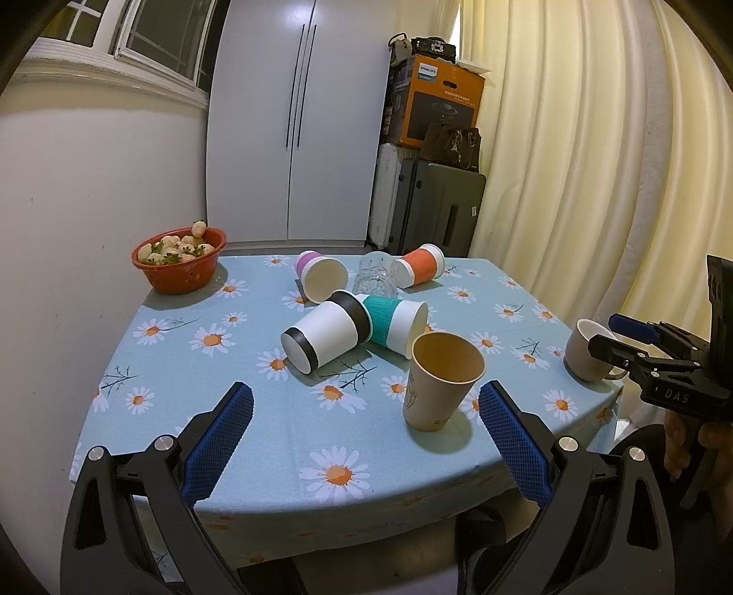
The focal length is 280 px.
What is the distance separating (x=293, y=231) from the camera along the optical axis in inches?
65.39

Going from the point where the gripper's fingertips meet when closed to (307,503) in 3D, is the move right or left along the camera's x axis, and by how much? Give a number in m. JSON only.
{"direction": "left", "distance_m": 0.050}

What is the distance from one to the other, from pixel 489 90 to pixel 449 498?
172.7cm

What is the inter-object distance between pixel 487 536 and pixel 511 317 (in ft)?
1.579

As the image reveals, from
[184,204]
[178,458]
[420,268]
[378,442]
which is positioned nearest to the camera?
[178,458]

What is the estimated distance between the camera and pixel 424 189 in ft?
4.003

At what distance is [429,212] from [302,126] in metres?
0.868

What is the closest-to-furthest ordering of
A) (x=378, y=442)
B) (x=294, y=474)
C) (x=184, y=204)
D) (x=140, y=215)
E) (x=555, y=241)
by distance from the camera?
(x=294, y=474), (x=378, y=442), (x=140, y=215), (x=555, y=241), (x=184, y=204)

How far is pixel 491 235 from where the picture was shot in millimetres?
1301

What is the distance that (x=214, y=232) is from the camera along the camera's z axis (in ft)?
1.569

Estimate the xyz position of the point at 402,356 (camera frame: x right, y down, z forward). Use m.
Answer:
(0.046, 0.066, 0.367)

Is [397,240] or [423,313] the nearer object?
[423,313]

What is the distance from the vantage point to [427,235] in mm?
1341

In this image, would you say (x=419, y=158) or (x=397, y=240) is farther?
(x=397, y=240)

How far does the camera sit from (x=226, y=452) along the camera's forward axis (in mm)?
81

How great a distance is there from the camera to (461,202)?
1.271m

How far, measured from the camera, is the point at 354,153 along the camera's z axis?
4.905 ft

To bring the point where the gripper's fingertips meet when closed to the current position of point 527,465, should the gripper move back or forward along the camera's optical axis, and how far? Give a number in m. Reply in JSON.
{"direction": "back", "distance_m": 0.063}

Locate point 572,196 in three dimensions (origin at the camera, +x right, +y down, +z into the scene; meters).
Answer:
(0.799, -0.431, 0.831)

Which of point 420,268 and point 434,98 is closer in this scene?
point 420,268

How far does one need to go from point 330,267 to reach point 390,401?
0.730 ft

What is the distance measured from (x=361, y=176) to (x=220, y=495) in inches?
67.03

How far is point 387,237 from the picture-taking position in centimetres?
162.8

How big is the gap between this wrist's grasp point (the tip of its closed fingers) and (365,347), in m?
0.244

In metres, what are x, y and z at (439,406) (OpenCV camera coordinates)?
(0.065, 0.090, 0.240)

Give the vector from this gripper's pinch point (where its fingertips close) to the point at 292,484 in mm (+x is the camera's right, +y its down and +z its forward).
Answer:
(-64, 118, 72)

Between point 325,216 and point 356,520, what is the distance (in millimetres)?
1654
